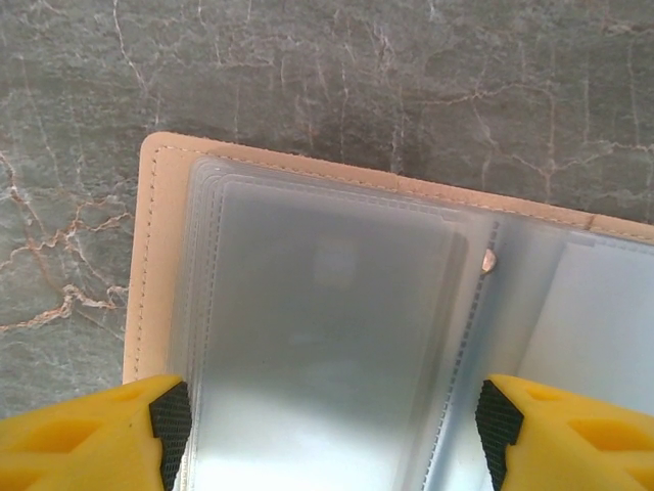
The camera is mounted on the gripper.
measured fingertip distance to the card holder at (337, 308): 21 mm
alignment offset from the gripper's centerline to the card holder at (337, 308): right by 1 mm, then up by 20 mm
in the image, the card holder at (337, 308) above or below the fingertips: above
